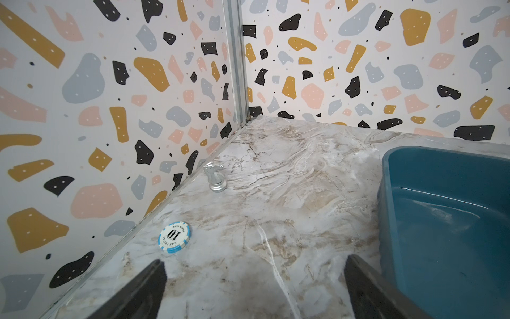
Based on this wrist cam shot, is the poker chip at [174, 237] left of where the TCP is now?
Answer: Yes.
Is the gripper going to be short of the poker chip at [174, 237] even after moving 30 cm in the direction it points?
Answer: No.
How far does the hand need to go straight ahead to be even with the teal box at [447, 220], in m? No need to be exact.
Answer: 0.10
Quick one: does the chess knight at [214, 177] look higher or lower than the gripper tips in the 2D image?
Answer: Higher.
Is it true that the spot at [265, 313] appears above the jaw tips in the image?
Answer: No.
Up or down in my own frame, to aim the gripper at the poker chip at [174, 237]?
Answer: down
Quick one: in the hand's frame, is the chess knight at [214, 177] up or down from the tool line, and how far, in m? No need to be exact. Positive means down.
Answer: 0.05
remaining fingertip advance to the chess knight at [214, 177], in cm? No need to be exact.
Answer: 18
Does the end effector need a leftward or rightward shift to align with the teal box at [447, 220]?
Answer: right
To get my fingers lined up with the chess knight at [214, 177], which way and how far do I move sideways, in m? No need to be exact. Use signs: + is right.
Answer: -0.06
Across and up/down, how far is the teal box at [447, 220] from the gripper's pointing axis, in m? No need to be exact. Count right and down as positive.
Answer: [0.24, 0.07]
